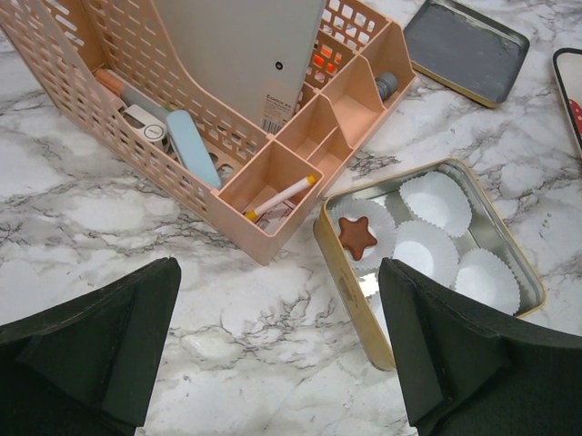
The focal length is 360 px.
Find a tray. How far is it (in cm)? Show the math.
Location: (459, 47)
Edge pixels: (409, 22), (516, 77)
Span in the image = √((516 - 409)² + (77 - 22)²) = 120 px
True span ≈ 19.0 cm
Depth = focal length · true span / span in the image = 360 · 19.0 / 120 = 57.0 cm
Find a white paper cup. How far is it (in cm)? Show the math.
Location: (433, 197)
Edge pixels: (405, 181), (470, 218)
Span in the image = √((470 - 405)² + (218 - 181)²) = 75 px
True span ≈ 8.6 cm
Depth = focal length · true span / span in the image = 360 · 8.6 / 75 = 41.3 cm
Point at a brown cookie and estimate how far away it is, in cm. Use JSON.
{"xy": [356, 238], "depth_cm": 39.4}
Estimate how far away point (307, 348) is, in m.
0.36
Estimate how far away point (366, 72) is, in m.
0.41
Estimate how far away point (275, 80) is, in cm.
36.0
